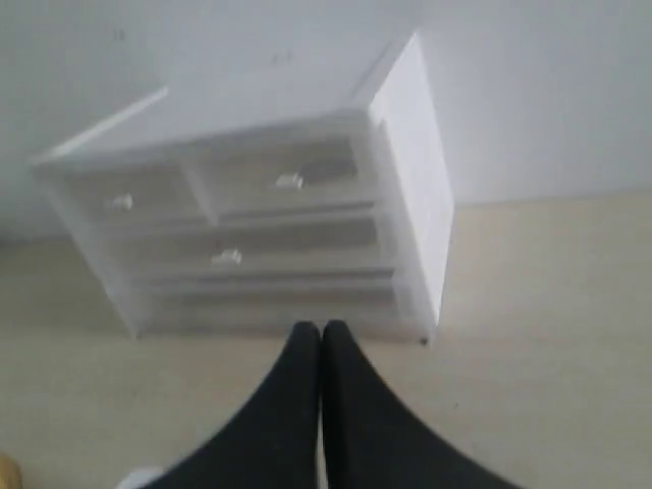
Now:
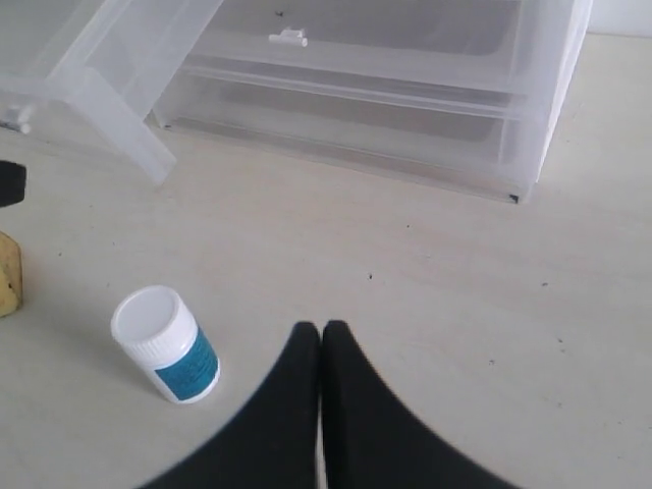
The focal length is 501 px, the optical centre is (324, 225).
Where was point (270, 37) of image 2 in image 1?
[212, 259]
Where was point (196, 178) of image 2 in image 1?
[166, 379]
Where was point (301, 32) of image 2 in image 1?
[235, 251]
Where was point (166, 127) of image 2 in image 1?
[138, 337]
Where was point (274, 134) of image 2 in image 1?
[228, 327]
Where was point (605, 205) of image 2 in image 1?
[487, 335]
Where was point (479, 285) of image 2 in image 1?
hidden
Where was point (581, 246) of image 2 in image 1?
[474, 372]
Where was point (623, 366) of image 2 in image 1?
[517, 464]
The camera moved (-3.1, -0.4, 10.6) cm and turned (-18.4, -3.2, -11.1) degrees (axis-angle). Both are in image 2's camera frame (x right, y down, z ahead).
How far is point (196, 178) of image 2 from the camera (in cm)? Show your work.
Match in image 1: (166, 379)
Lens distortion: small
With the camera's turn undone = (166, 379) rotated by (18.4, 3.2, 11.1) degrees = (191, 185)
Shift in y = 185 - 178 = 7 px, too small to triangulate
Estimated depth ≈ 44.1 cm
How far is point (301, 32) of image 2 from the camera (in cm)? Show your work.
Match in image 1: (235, 251)
Lens distortion: small
With the camera's turn undone = (235, 251) rotated by (18.4, 3.2, 11.1) degrees = (273, 72)
Shift in y = 72 - 32 = 40 px
Pixels from centre = 72 - 225 = -153 px
Depth = (focal length × move down - pixels from centre × move ahead) / shift = (501 × (-0.4) - (-153) × 10.6) / 40 = (-200.4 - (-1621.8)) / 40 = 1421.4 / 40 = 35.5 cm
